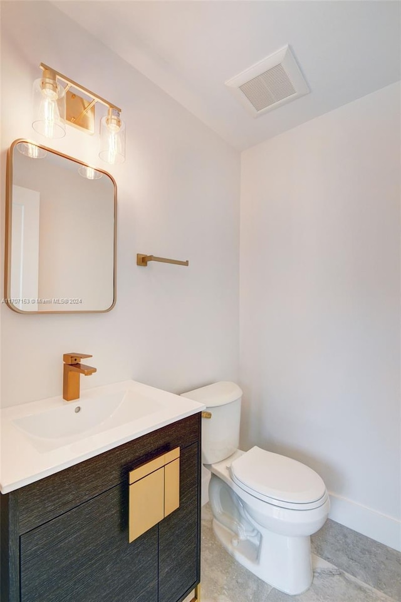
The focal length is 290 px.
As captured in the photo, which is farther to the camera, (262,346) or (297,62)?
(262,346)

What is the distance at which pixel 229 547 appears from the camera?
58.3 inches

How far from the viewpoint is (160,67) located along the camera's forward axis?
144cm

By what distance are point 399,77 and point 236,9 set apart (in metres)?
0.97

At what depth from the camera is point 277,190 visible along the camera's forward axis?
6.53 ft

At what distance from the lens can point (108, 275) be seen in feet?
4.25

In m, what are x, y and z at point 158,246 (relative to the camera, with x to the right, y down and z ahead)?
(-0.23, -0.29, 1.55)

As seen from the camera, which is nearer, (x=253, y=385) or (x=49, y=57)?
(x=49, y=57)

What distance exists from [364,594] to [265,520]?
0.55 meters

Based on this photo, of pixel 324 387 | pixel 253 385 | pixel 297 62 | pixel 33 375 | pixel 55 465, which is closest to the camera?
pixel 55 465

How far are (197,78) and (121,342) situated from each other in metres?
1.44

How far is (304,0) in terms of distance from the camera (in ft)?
3.71

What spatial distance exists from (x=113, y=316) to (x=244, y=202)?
139 centimetres

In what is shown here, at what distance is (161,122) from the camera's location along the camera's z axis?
1.58 m

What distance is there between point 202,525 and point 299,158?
2361 millimetres

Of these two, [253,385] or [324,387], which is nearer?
[324,387]

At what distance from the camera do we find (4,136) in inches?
38.6

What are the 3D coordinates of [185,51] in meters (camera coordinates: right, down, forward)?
(-0.07, -1.19, 1.36)

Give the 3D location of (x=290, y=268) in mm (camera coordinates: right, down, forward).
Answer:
(605, -221, 1919)

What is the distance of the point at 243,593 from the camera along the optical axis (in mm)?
1268

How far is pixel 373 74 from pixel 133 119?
4.18ft

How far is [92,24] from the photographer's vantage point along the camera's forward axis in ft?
4.00

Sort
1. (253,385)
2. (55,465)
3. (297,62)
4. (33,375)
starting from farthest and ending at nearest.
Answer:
1. (253,385)
2. (297,62)
3. (33,375)
4. (55,465)
